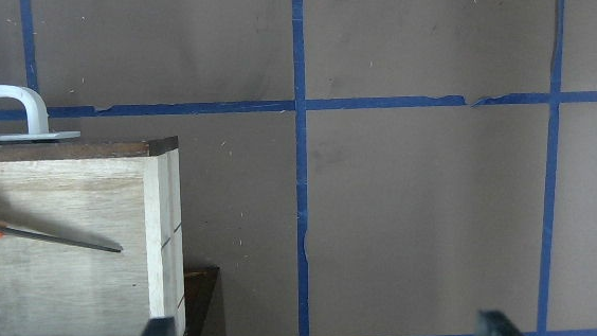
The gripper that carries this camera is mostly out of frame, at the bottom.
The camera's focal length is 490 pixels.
Q: In the photo, does the handle @ [35, 107] appear to the left of the hand? (yes/no)
A: Yes.
Q: In this picture, how far from the camera is the handle @ [35, 107]? A rough figure will do. Answer in a sentence.
A: I'd say 30cm.
Q: image from the wrist: is it up or down to get on the handle @ [35, 107]
Tell me briefly.
A: Up, in the image.
